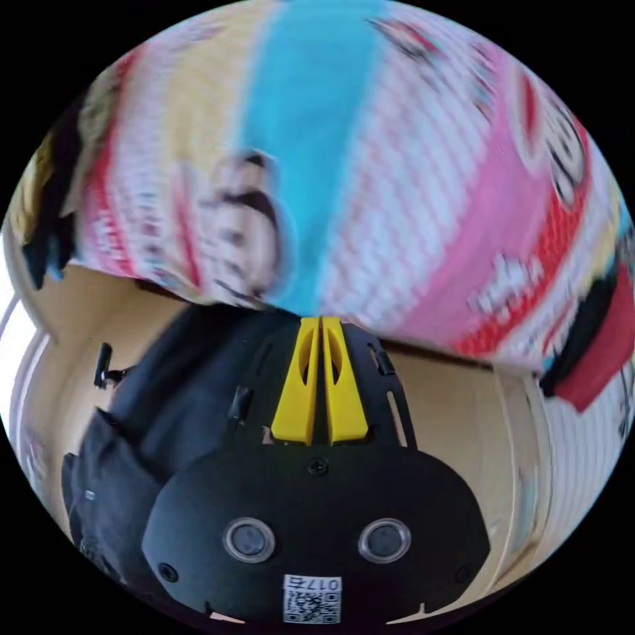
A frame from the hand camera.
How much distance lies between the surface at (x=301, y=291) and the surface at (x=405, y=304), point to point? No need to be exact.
approx. 100 millimeters
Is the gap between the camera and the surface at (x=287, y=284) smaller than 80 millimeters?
no
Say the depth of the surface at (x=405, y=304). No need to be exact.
approx. 164 millimeters
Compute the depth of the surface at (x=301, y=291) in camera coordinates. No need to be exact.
approx. 174 millimeters
